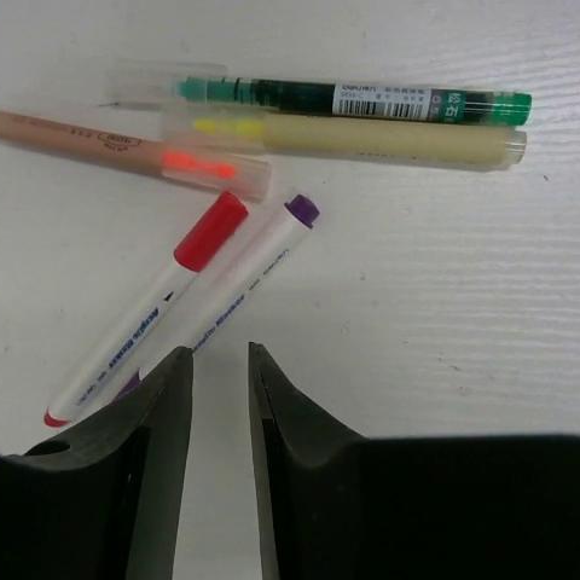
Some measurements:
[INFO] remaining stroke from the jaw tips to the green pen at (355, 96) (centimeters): 6.5
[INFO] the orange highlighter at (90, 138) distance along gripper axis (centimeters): 7.9
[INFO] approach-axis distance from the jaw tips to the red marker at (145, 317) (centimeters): 3.1
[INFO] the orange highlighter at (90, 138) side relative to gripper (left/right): left
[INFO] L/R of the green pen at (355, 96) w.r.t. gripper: right
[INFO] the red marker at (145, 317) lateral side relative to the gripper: left
